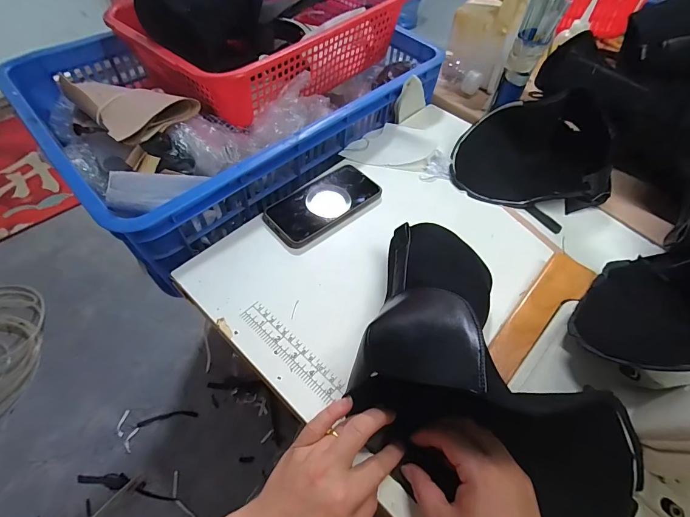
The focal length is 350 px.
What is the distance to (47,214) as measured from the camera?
4.470 ft

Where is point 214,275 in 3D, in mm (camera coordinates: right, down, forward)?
(-151, 20, 404)

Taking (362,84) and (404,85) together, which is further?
(362,84)

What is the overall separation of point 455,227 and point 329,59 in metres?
0.326

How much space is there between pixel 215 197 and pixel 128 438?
87.6 centimetres

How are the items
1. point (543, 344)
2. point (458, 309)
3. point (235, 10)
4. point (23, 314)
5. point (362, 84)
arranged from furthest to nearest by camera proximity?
point (23, 314) → point (362, 84) → point (235, 10) → point (543, 344) → point (458, 309)

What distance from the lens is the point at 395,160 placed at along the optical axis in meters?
0.534

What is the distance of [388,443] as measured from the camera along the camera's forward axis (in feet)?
1.001

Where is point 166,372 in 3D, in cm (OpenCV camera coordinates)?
(-53.7, 34.2, 104.5)

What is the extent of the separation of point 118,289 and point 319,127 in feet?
3.368

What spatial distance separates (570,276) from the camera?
400 millimetres

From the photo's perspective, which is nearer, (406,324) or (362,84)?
(406,324)

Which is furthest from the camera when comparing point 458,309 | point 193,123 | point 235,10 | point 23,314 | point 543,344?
point 23,314

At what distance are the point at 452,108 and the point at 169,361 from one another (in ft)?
3.378

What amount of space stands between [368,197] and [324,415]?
294mm

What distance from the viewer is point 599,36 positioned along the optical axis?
2.547 ft

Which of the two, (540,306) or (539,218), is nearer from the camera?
(540,306)

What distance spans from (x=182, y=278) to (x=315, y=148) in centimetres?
27.1

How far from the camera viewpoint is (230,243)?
431mm

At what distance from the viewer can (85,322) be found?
1110mm

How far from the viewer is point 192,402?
1.007 m

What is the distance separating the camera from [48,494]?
0.854 m

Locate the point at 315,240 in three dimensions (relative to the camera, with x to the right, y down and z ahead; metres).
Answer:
(-0.037, -0.023, 0.438)
